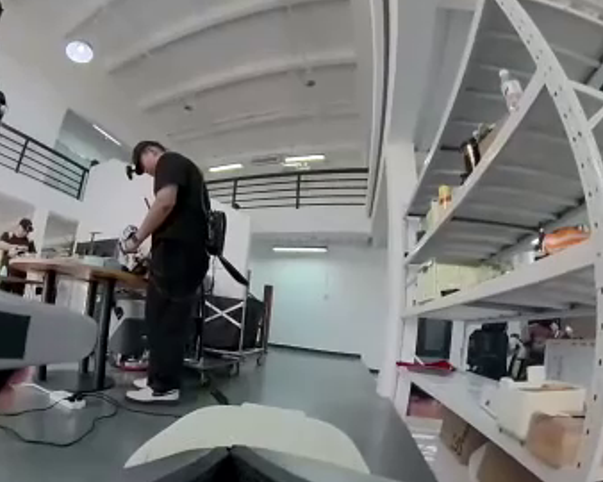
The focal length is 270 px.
[request] How much distance separates the camera from the spot at pixel (284, 315) in feet?
[reply] 15.9 feet, roughly.
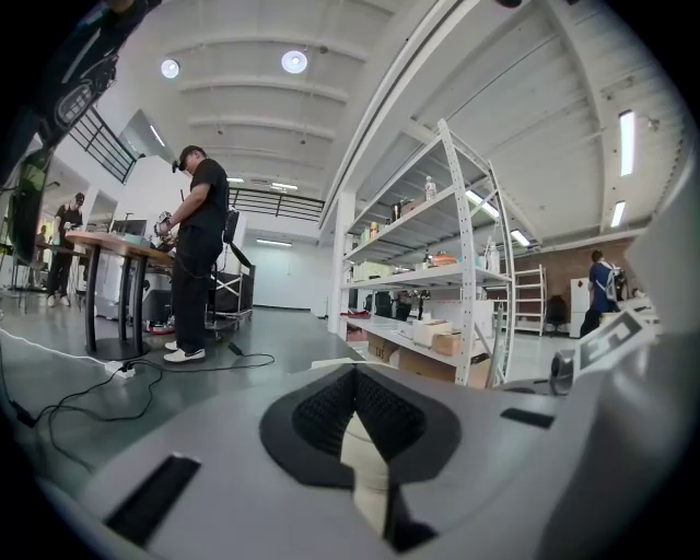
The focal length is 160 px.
[request] How much distance separates the camera from the spot at pixel (387, 342) in feet?
[reply] 5.1 feet, roughly.
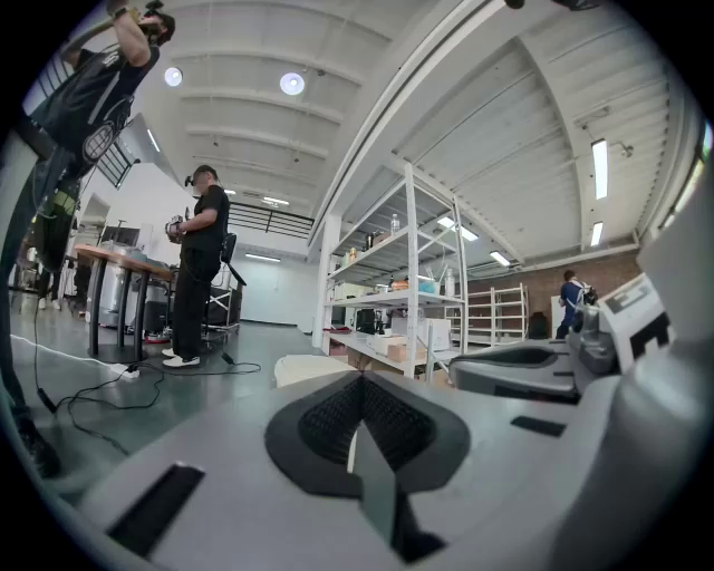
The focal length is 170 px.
[request] How much distance separates the camera from the spot at pixel (283, 321) in feet?
[reply] 14.9 feet, roughly.
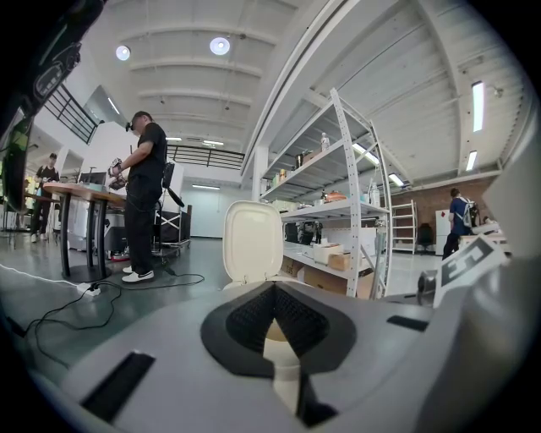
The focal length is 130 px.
[request] How much distance separates the camera from the spot at pixel (377, 149) in feet?
[reply] 3.0 feet, roughly.
